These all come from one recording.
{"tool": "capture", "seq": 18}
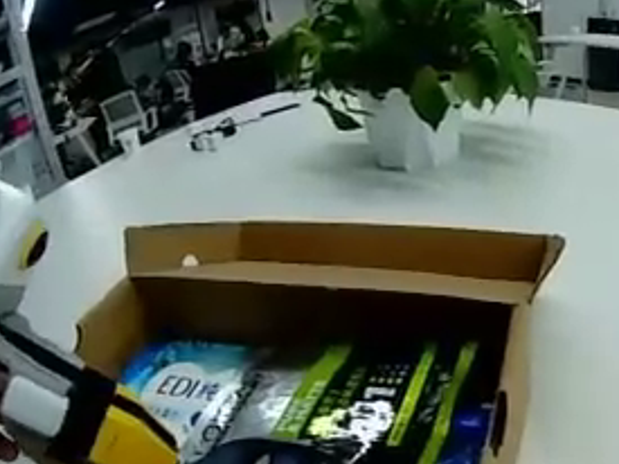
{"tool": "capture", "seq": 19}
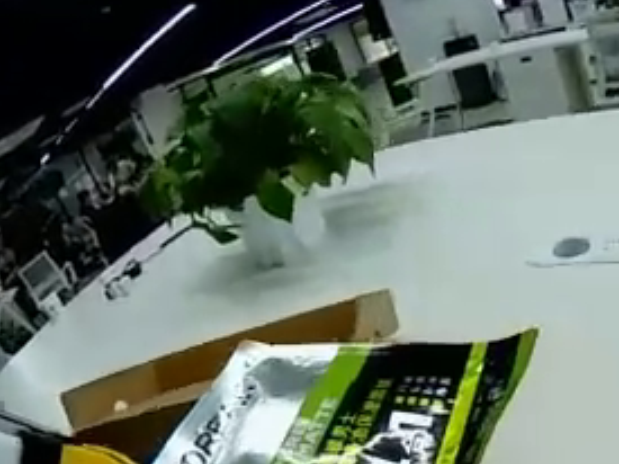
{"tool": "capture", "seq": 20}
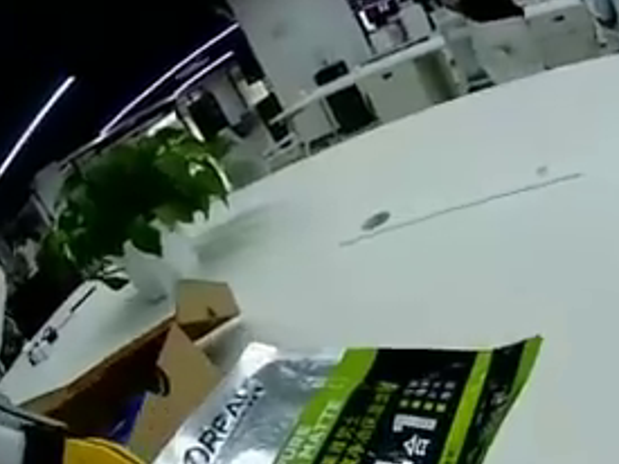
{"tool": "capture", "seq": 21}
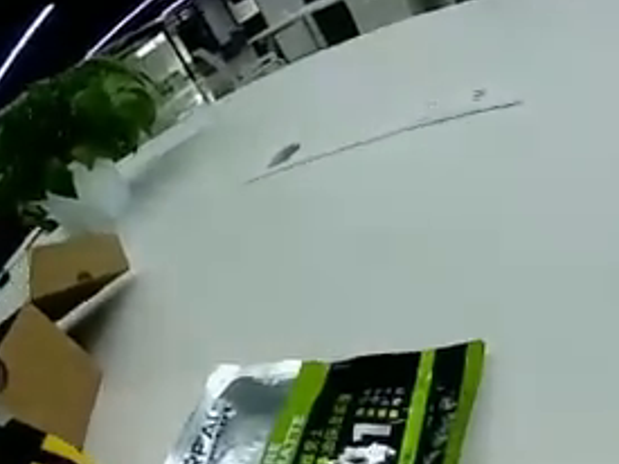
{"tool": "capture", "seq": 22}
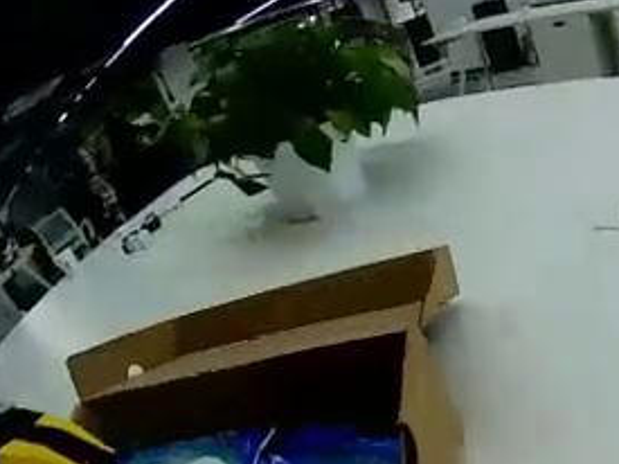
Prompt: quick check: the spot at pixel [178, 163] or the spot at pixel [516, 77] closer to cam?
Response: The spot at pixel [178, 163]

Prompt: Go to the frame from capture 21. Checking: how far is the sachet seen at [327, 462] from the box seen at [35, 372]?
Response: 0.244 m

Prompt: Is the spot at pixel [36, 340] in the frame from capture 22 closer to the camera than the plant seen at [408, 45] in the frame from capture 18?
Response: Nope

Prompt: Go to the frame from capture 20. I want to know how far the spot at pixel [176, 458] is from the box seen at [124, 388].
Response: 0.248 m

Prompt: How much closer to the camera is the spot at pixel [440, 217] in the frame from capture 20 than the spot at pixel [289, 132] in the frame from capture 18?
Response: 0.602 m

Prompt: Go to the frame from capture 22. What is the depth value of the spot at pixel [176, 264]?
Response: 0.865 m

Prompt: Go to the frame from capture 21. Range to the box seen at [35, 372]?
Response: 0.297 m

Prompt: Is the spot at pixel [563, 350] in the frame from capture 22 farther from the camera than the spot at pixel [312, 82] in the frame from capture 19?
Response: Nope

